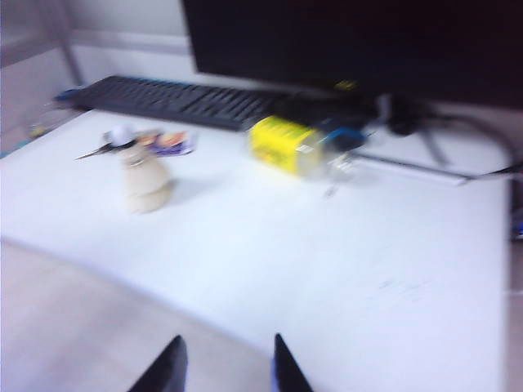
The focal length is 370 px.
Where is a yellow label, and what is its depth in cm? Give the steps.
Position in the image: (274, 136)
Edges: (269, 162), (286, 121)
Apparent size = √((286 - 269)² + (162 - 121)²) = 44 px
Real size ≈ 6.2 cm
Depth = focal length × real size / apparent size = 370 × 6.2 / 44 = 52.1 cm
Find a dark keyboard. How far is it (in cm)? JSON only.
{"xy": [207, 105], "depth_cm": 66.6}
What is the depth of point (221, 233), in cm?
43.4
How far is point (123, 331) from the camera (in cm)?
40.8
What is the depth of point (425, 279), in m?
0.36
